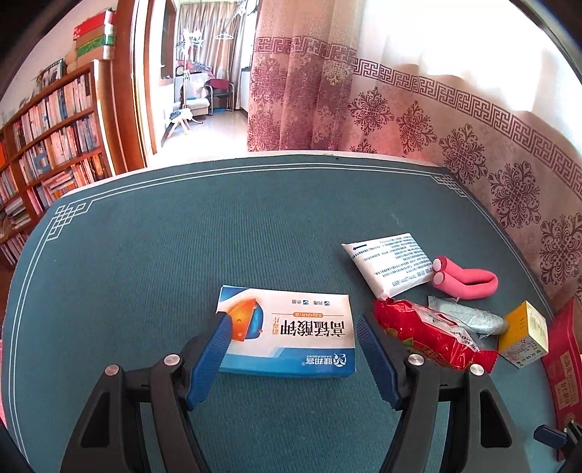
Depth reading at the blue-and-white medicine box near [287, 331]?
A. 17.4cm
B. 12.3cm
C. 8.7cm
B
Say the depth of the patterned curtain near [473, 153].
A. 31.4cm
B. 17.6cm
A
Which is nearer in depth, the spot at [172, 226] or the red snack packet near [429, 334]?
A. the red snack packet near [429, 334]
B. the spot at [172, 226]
A
